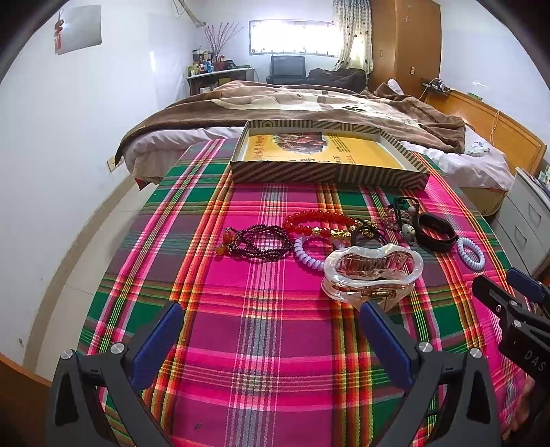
What depth does the camera see point (172, 320) at?
[A] 9.3 centimetres
[B] 15.9 centimetres
[C] 27.2 centimetres
[D] 5.4 centimetres
[A]
What's the depth to point (400, 100)?
[A] 129.3 centimetres
[B] 15.0 centimetres
[C] 30.7 centimetres
[D] 63.0 centimetres
[A]
In terms of depth, which comes first from the camera: point (229, 344) or point (426, 142)?
[A] point (426, 142)
[B] point (229, 344)
[B]
which is deeper point (371, 108) or point (380, 210)
[A] point (371, 108)
[B] point (380, 210)
[A]
Give the 3D distance separating point (202, 252) and point (229, 344).
[A] 75.5 centimetres
[B] 38.6 centimetres
[C] 19.8 centimetres
[D] 10.1 centimetres
[D]
